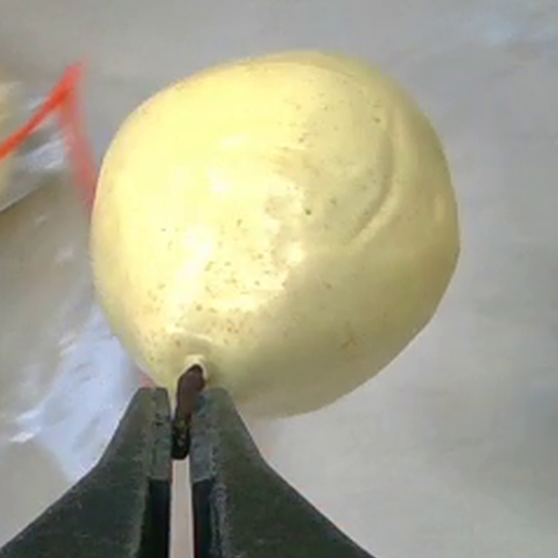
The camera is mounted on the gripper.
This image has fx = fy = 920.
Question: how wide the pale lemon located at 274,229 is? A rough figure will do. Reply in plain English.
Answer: A grasp on the pale lemon located at 274,229 requires a jaw opening of about 3 inches.

